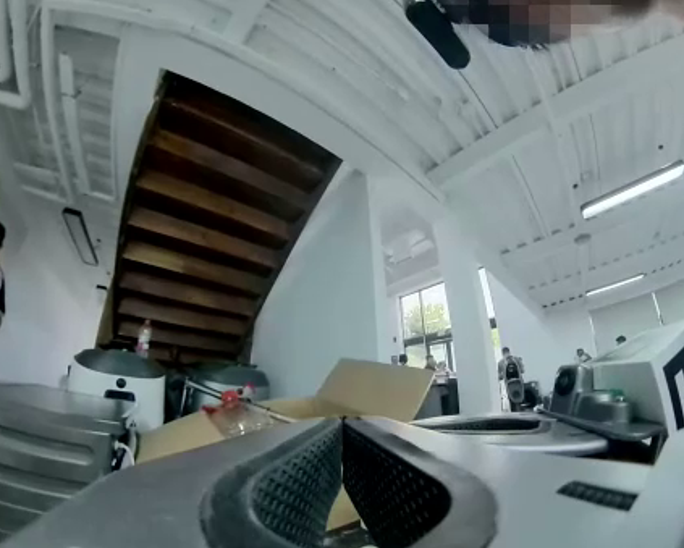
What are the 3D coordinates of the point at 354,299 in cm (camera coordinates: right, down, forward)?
(7.4, 14.6, 137.0)

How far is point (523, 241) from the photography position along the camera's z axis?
2.678 meters

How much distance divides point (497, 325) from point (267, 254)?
5682 millimetres

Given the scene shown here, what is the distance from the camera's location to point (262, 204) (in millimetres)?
1775

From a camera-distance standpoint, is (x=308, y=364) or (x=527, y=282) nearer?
(x=308, y=364)

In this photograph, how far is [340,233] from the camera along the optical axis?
168.2 cm

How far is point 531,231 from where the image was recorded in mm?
2506

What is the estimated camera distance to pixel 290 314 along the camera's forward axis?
6.216 ft

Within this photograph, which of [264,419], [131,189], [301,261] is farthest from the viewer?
[301,261]

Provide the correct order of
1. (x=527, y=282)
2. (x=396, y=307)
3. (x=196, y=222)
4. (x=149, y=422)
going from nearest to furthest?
(x=149, y=422) < (x=196, y=222) < (x=527, y=282) < (x=396, y=307)

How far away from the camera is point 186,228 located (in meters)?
1.608

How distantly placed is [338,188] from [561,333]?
563.3 centimetres

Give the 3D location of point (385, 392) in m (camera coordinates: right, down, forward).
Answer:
(0.180, 0.480, 0.914)

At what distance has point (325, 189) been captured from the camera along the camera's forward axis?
1.843 metres

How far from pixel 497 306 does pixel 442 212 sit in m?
4.737

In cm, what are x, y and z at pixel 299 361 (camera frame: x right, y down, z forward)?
(-29.6, 61.2, 162.2)

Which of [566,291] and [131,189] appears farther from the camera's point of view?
[566,291]

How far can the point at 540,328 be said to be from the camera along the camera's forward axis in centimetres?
449.5

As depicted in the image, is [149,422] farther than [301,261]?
No

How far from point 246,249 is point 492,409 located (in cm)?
210.7

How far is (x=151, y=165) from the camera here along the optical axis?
4.337ft

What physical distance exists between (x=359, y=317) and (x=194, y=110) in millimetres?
1562

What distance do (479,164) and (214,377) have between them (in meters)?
2.348
